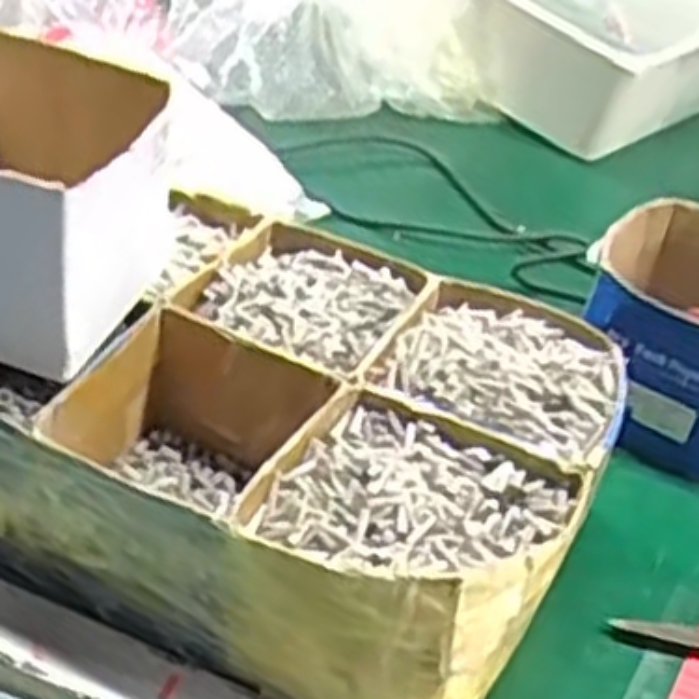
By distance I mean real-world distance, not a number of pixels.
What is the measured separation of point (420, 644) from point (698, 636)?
8.27 inches

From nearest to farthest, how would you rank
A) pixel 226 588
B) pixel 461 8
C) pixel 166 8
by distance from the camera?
pixel 226 588 < pixel 461 8 < pixel 166 8

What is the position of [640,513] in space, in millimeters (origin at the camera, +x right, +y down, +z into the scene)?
(184, 105, 805)

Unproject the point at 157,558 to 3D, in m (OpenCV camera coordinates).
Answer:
(-0.097, 0.105, 0.617)

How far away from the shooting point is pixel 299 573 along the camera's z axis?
573 mm

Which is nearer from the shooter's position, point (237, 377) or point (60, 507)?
point (60, 507)

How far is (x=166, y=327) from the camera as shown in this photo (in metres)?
0.728

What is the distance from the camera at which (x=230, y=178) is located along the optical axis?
1031 millimetres

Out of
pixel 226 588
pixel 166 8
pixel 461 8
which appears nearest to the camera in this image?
pixel 226 588

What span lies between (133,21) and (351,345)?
0.550m

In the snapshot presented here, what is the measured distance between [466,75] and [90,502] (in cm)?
71.9

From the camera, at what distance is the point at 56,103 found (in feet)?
2.263

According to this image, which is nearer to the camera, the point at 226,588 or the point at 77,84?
the point at 226,588

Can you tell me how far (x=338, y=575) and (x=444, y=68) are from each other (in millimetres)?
737

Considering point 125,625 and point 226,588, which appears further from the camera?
point 125,625

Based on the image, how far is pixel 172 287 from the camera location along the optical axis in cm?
77.0

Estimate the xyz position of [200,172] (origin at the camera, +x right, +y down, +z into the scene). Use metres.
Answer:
(-0.123, -0.145, 1.032)

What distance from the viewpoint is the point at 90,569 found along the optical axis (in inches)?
25.56

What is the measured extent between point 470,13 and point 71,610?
0.717m

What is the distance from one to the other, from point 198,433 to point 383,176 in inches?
17.83

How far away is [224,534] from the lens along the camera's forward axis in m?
0.581

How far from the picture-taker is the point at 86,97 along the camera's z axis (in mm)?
684

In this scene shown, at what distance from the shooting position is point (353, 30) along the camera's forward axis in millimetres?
1138
